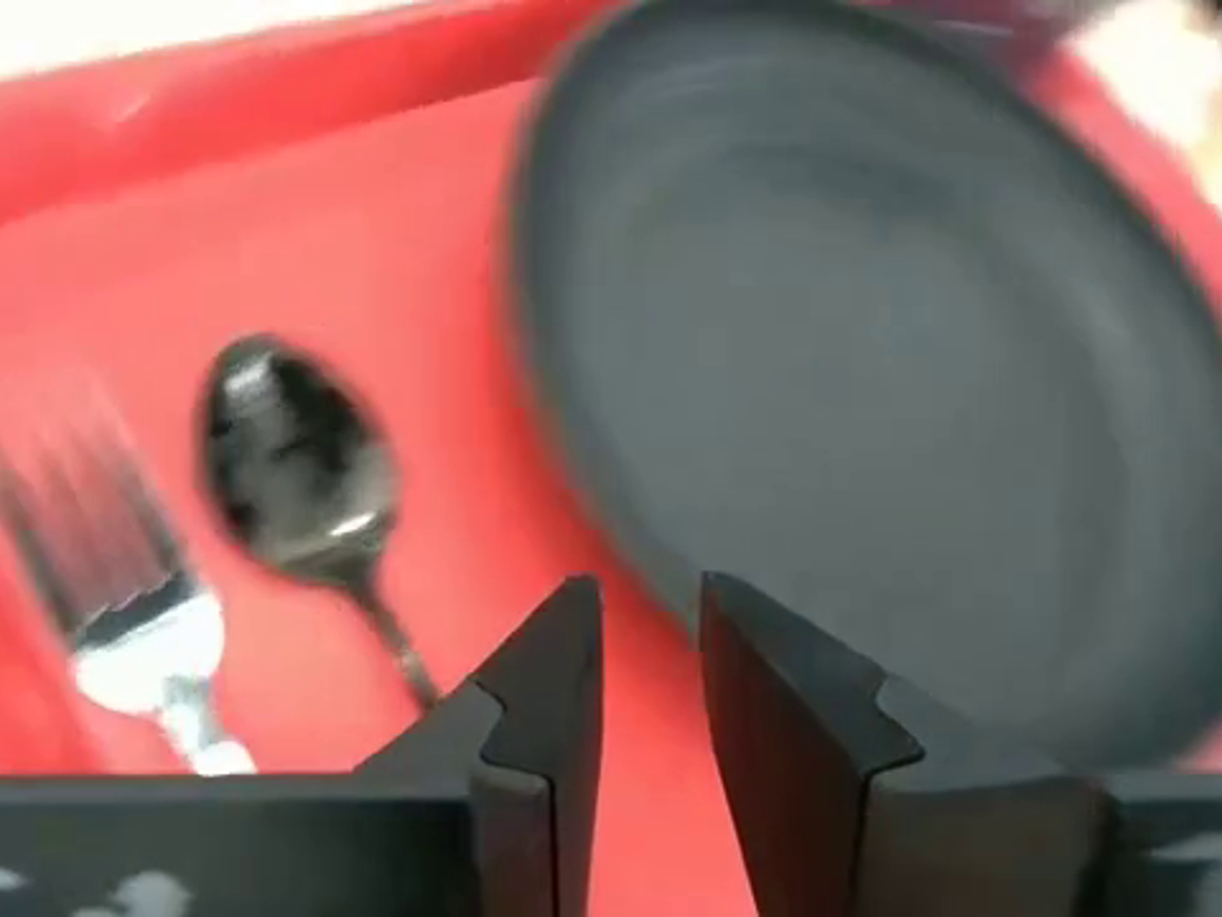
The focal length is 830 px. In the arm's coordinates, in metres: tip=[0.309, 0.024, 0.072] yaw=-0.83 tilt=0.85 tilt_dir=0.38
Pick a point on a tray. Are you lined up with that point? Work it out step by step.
Tray: at (212, 192)
Spot straight below the gripper: (488, 698)
Error right in the image: about -0.074 m
Error up in the image: about 0.113 m
Image right, in the arm's axes = (cos(yaw), sin(yaw)) = (cos(-0.83), sin(-0.83)) = (0.675, -0.738)
Image up, in the arm's axes = (-sin(yaw), cos(yaw)) = (0.738, 0.675)
Move = error right * image right + error up * image up = -0.074 * (0.675, -0.738) + 0.113 * (0.738, 0.675) = (0.033, 0.131) m
New position = tip + move = (0.309, 0.024) + (0.033, 0.131) = (0.342, 0.155) m
Distance to move = sqrt(0.033^2 + 0.131^2) = 0.135 m
Lined up (within 0.02 m)? 0.135 >= 0.02, so no
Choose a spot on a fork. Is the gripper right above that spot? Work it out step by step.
Fork: at (120, 589)
Spot straight below the gripper: (488, 698)
Error right in the image: about -0.074 m
Error up in the image: about 0.016 m
Image right, in the arm's axes = (cos(yaw), sin(yaw)) = (cos(-0.83), sin(-0.83)) = (0.675, -0.738)
Image up, in the arm's axes = (-sin(yaw), cos(yaw)) = (0.738, 0.675)
Move = error right * image right + error up * image up = -0.074 * (0.675, -0.738) + 0.016 * (0.738, 0.675) = (-0.038, 0.065) m
New position = tip + move = (0.309, 0.024) + (-0.038, 0.065) = (0.271, 0.089) m
Distance to move = sqrt((-0.038)^2 + 0.065^2) = 0.075 m
Lined up (within 0.02 m)? 0.075 >= 0.02, so no
